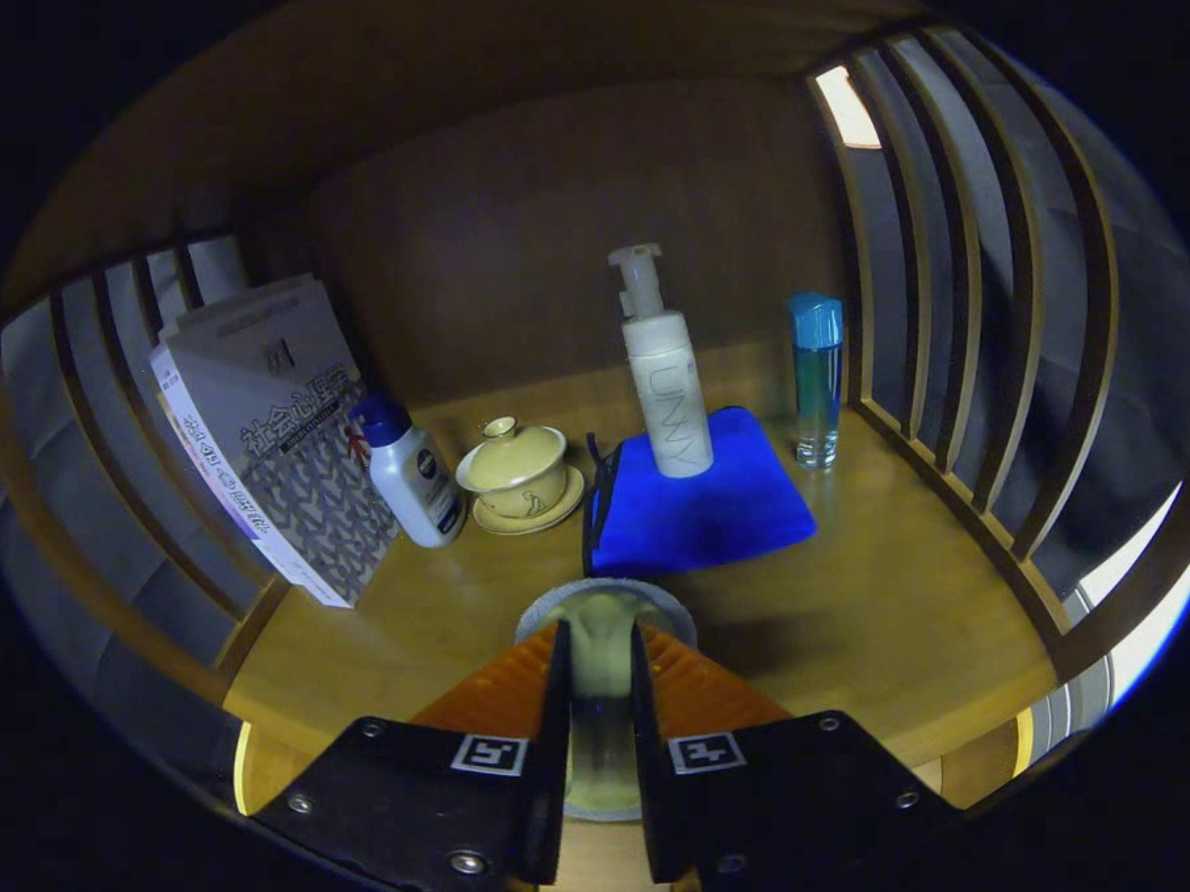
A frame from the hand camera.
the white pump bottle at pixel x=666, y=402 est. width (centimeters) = 4.3
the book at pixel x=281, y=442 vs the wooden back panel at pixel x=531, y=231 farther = wooden back panel
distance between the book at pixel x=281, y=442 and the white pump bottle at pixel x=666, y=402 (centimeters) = 26.4
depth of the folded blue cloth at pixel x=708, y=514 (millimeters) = 265
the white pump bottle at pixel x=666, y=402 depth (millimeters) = 281
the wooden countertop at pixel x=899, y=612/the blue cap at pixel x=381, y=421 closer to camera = wooden countertop
